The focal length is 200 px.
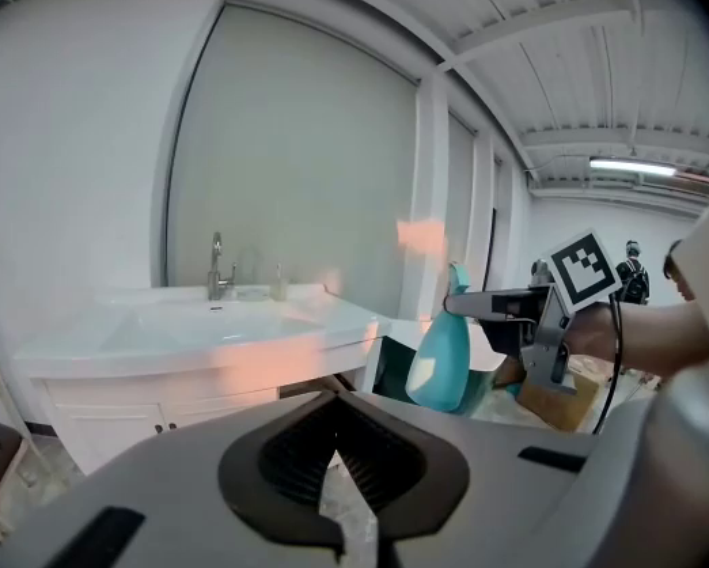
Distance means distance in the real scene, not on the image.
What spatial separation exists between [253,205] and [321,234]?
0.401 metres

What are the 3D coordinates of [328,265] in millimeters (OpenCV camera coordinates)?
(-156, -109, 1197)

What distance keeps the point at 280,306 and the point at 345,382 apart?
0.386 m

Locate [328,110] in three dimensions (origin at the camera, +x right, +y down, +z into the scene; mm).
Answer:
(-136, -1042, 1010)

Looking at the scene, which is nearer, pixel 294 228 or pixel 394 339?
pixel 394 339

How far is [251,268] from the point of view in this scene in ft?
3.119

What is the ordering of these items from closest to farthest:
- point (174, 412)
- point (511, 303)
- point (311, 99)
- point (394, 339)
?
1. point (511, 303)
2. point (174, 412)
3. point (394, 339)
4. point (311, 99)

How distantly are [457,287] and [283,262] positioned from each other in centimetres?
94.5

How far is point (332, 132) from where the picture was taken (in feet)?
3.453

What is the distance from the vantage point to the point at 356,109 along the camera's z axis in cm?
111.1

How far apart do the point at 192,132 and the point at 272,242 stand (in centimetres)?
68.5

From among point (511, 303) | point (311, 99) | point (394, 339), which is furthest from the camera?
point (311, 99)

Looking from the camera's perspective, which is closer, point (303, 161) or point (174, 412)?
point (174, 412)

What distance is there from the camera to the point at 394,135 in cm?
131.5

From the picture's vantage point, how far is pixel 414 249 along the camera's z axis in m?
1.515

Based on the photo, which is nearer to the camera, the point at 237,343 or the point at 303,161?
the point at 237,343

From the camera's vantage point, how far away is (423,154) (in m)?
1.400

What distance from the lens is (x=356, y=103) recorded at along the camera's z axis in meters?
1.101

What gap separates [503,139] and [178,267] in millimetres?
3452

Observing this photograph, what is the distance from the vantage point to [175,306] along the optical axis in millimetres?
568

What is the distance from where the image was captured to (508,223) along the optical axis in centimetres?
235.4

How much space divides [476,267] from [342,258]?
5.234 feet

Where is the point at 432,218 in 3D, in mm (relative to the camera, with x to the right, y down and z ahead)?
(570, -476, 1422)
